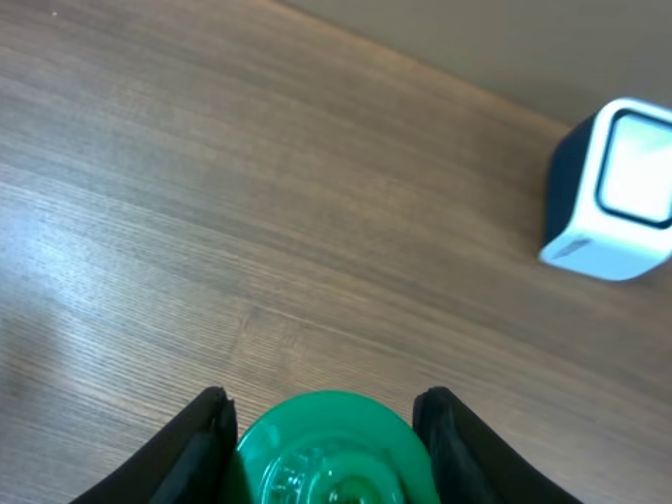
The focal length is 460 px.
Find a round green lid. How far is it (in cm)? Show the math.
Pixel: (332, 450)
Endpoints: (238, 447), (423, 447)
Span in pixels = 423 - 238 = 185 px
Real span ≈ 3.7 cm
Depth = focal length × real span / span in pixels = 460 × 3.7 / 185 = 9.2 cm
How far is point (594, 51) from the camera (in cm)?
37.7
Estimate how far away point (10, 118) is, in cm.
35.6
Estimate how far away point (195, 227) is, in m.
0.351
